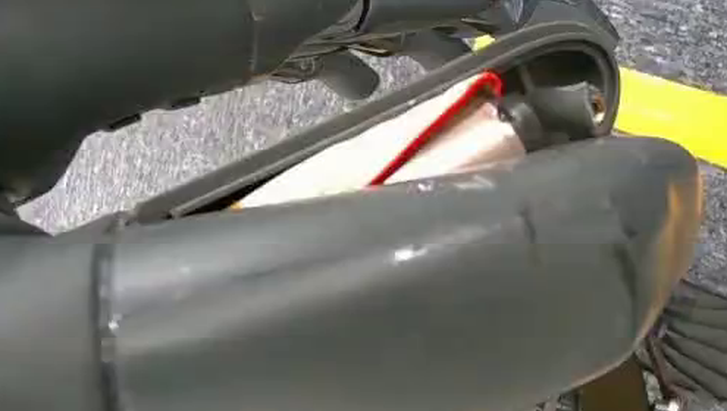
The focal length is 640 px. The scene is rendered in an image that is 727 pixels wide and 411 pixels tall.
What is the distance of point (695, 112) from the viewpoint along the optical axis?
0.563 m

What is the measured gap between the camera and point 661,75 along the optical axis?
1.907 ft

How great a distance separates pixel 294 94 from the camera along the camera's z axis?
92.4cm

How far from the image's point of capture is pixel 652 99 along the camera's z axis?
0.587 meters

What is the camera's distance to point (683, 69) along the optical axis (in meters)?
0.567

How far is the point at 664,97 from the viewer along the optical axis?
580 millimetres
